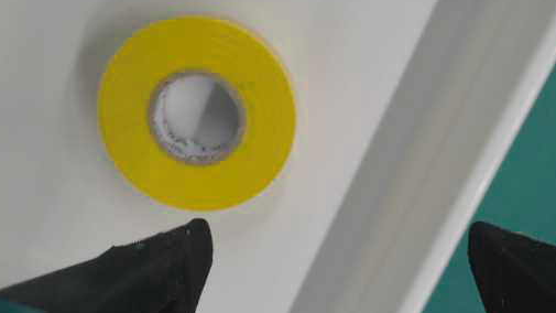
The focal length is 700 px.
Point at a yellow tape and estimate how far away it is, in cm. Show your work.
Location: (273, 116)
Edges: (97, 113), (295, 113)
Apparent span = 295 - 97 = 198 px
True span ≈ 7.2 cm
Depth = focal length · true span / apparent span = 700 · 7.2 / 198 = 25.5 cm
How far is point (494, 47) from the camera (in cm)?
26.3
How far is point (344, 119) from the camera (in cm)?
28.2
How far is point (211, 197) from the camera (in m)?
0.269
